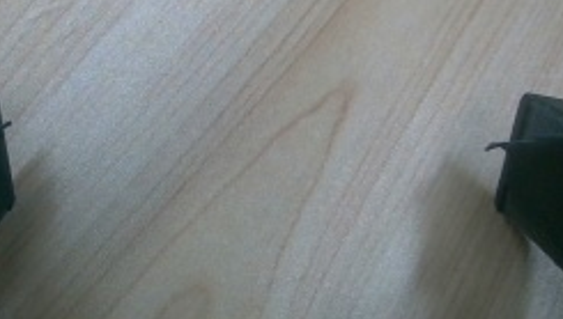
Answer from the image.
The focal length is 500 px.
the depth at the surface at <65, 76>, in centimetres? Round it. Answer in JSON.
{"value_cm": 10}

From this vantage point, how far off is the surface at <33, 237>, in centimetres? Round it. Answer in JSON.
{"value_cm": 9}

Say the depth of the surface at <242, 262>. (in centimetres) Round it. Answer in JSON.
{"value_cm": 9}

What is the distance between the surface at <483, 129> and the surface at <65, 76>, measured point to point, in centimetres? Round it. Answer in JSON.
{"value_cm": 9}

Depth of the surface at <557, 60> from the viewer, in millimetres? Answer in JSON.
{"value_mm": 114}

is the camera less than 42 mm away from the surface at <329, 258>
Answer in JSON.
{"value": false}

